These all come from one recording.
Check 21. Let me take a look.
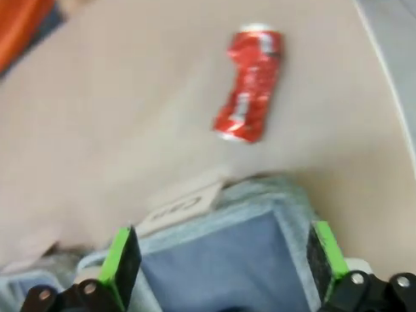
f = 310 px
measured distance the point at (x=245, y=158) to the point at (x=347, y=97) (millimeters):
139
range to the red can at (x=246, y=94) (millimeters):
317
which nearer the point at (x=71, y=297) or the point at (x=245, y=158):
point at (x=71, y=297)
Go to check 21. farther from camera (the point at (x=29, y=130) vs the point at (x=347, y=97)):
point at (x=29, y=130)
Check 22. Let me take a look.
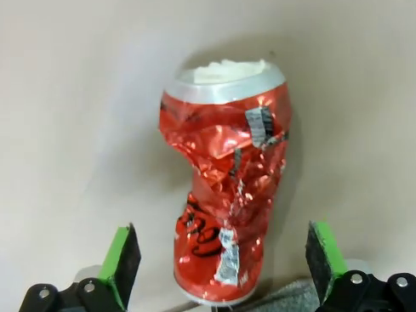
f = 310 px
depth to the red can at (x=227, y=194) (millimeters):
140
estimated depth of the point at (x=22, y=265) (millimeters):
237
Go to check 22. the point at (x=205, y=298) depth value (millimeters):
159
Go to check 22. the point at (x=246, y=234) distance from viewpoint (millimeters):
149
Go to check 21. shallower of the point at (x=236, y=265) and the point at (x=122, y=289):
point at (x=122, y=289)
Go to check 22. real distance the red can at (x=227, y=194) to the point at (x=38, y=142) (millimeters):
129
